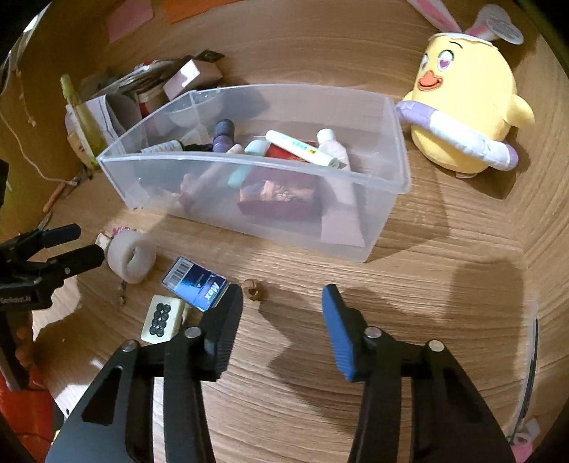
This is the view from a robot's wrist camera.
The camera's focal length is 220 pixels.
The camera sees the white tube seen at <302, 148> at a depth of 19.8cm.
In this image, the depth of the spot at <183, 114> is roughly 23.8cm.
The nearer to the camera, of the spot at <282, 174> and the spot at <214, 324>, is the spot at <214, 324>.
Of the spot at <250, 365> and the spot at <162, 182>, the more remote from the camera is the spot at <162, 182>.
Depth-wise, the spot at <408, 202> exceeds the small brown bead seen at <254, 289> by 3.7cm.
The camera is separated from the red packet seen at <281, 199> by 12.1cm.
